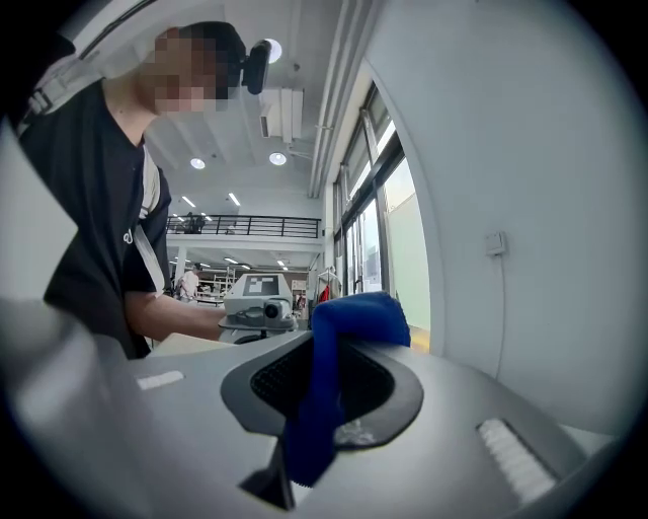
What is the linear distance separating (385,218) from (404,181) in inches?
18.89

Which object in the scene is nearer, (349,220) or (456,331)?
(456,331)

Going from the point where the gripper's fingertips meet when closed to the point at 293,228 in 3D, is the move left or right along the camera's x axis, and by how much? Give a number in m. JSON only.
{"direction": "left", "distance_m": 1.262}

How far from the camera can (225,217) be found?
17.309ft

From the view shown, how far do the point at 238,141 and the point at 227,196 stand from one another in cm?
229.6

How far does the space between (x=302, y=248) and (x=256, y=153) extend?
351.5 cm

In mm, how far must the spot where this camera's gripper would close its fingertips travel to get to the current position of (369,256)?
2150

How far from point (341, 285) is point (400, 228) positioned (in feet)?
7.025

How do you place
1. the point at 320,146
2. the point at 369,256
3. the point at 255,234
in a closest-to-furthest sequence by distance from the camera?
the point at 369,256
the point at 320,146
the point at 255,234

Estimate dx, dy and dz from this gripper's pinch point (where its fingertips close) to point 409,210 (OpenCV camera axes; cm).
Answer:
(79.9, -51.6, 123.7)

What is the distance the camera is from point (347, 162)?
12.242ft

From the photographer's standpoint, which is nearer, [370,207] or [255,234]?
[370,207]

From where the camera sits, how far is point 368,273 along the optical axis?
2189 mm

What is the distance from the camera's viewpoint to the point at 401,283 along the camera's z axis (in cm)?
146.3

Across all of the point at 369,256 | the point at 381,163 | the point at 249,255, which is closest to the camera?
the point at 381,163

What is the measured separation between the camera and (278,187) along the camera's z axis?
5.565m

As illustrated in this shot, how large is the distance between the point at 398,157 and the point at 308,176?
459.3 cm

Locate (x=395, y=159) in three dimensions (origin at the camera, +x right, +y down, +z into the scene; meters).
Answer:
(0.757, -1.097, 1.457)

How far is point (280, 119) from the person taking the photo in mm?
2995

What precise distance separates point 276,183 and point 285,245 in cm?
244.3

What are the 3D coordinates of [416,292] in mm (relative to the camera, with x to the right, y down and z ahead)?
(790, 299, 1234)

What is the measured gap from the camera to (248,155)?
4051 mm

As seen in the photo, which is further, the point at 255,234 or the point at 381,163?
the point at 255,234

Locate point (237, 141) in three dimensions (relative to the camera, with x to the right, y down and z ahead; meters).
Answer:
(-2.582, -3.373, 3.431)

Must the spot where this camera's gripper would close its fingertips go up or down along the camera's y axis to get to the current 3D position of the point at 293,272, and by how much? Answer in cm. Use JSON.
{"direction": "down", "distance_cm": 57.5}

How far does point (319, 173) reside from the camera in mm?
4735

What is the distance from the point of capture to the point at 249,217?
5.366 m
